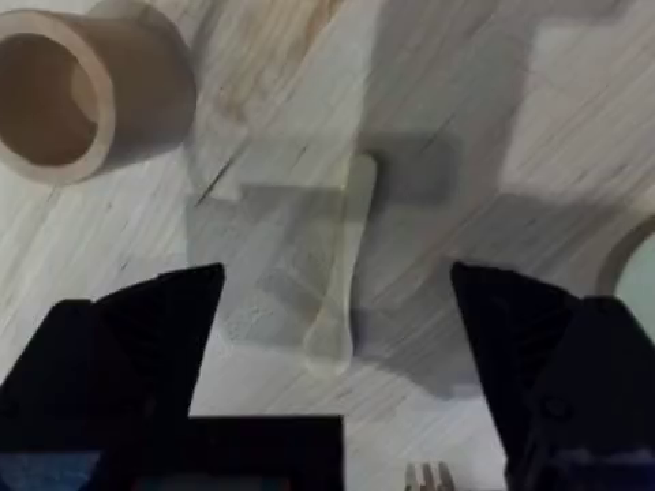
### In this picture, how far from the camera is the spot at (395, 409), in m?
About 0.249 meters

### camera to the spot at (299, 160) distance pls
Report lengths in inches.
About 8.5 inches

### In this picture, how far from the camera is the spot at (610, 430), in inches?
About 4.0 inches

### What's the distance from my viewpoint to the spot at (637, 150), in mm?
About 187 millimeters

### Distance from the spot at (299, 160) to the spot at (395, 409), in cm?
About 13.1 centimeters

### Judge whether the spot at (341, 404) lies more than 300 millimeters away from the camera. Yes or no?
No

